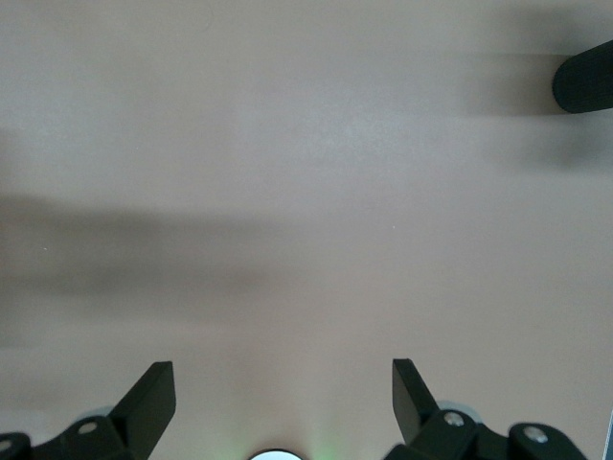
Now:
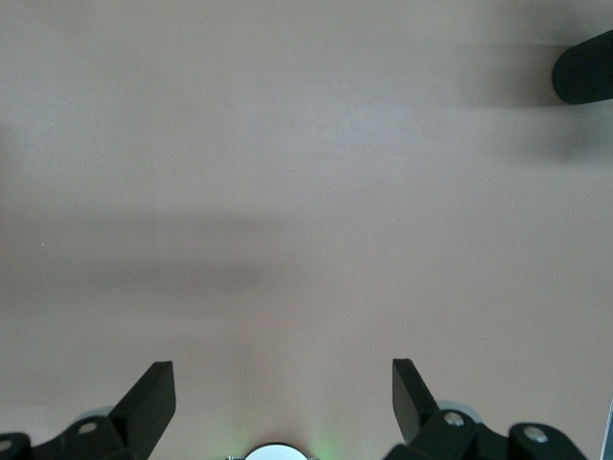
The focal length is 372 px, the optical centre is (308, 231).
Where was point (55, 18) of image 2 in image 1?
[61, 25]
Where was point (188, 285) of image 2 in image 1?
[189, 289]
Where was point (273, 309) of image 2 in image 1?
[274, 314]
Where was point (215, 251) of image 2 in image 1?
[216, 256]
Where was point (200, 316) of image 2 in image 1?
[201, 321]
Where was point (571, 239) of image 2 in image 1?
[571, 246]
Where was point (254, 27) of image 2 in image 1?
[258, 34]
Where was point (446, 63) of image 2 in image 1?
[448, 72]
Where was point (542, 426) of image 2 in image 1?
on the gripper
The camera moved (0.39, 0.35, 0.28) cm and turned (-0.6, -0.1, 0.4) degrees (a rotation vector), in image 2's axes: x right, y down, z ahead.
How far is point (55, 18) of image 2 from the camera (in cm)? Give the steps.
In image 1: (61, 25)
Lens distortion: small
With the camera's turn undone = (61, 25) rotated by (0.6, 0.1, -0.4) degrees = (59, 22)
Shift in x = 59 - 55 = 4 px, too small to triangulate
Depth ~ 57.9 cm
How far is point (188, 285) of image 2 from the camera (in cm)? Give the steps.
In image 1: (189, 289)
Lens distortion: small
With the camera's turn undone = (189, 289) rotated by (0.6, 0.1, -0.4) degrees = (190, 286)
Shift in x = 190 - 188 = 2 px, too small to triangulate
Depth ~ 67.0 cm
